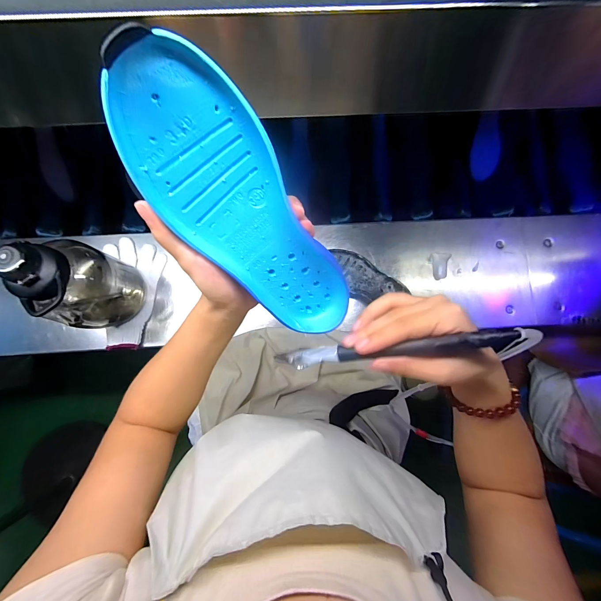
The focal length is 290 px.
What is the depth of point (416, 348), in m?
0.21
